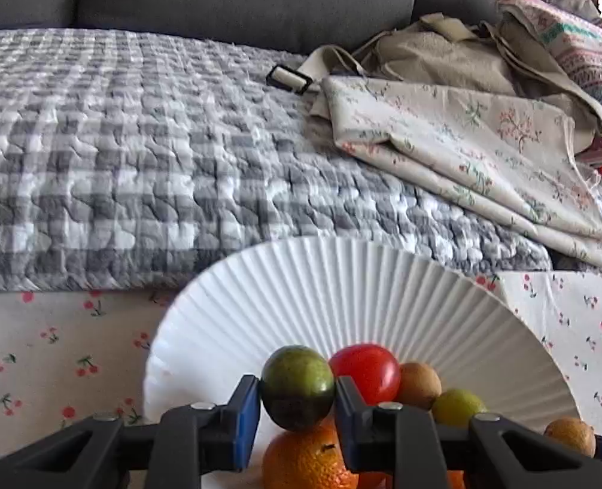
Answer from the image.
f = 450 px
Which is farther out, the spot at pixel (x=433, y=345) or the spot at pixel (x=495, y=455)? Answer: spot at pixel (x=433, y=345)
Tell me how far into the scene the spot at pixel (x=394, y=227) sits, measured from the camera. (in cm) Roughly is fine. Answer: 31
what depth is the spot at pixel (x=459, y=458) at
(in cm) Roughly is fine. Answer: 9
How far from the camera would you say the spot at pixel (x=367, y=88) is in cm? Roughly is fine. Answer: 48
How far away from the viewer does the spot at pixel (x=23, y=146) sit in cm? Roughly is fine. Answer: 24
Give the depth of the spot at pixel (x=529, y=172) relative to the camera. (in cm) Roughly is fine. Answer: 44
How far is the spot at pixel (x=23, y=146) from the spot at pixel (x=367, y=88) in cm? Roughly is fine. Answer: 37
